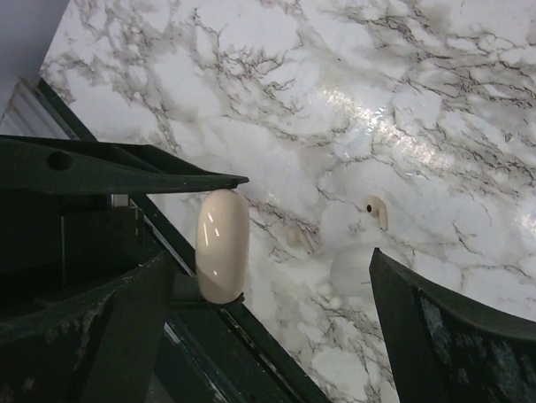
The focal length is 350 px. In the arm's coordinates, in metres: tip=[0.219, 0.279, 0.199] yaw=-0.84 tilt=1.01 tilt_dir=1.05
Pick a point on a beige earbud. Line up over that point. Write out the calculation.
Beige earbud: at (376, 207)
Spot straight below the gripper: (370, 247)
Error right in the image ≈ 0.007 m
Error up in the image ≈ 0.035 m
Image right, in the arm's axes = (cos(yaw), sin(yaw)) = (cos(-0.84), sin(-0.84)) = (0.667, -0.745)
Image up, in the arm's axes = (-sin(yaw), cos(yaw)) = (0.745, 0.667)
Move = error right × image right + error up × image up = 0.007 × (0.667, -0.745) + 0.035 × (0.745, 0.667) = (0.031, 0.018) m
New position = tip + move = (0.219, 0.279) + (0.031, 0.018) = (0.250, 0.297) m
Distance to move = √(0.031² + 0.018²) = 0.036 m
Lined up already (within 0.02 m)? 0.036 ≥ 0.02, so no
